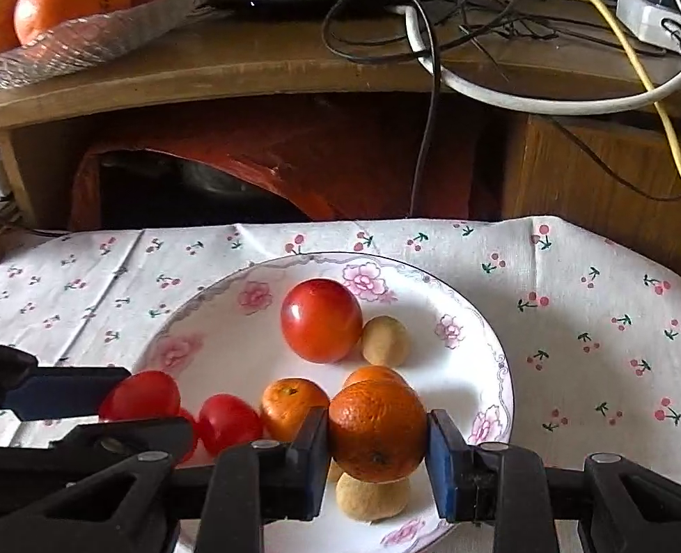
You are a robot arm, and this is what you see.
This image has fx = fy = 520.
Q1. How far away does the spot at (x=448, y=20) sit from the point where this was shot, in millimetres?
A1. Around 306 millimetres

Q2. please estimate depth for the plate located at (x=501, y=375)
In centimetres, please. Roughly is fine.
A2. Around 22 centimetres

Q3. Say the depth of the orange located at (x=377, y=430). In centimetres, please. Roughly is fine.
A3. Around 13 centimetres

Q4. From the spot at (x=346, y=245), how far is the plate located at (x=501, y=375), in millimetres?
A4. Around 144 millimetres

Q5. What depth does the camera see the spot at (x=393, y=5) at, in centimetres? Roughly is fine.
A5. Around 35 centimetres

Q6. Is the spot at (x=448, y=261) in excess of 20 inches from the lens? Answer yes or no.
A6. No

